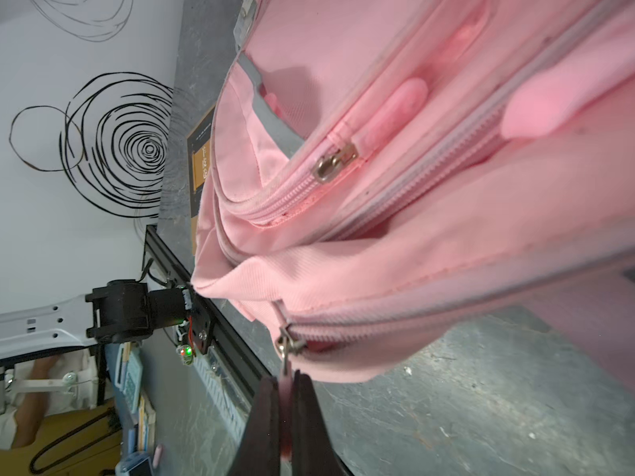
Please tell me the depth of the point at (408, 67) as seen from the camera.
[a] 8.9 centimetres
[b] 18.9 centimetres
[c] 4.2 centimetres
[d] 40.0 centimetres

a

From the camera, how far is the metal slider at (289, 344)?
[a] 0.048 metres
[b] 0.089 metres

b

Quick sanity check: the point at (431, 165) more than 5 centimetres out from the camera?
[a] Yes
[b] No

a

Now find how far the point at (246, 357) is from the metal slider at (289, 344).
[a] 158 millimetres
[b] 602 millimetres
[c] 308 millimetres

c

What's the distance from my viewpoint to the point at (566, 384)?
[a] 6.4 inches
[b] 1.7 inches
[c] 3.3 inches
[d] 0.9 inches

a

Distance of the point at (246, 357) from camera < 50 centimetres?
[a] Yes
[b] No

a

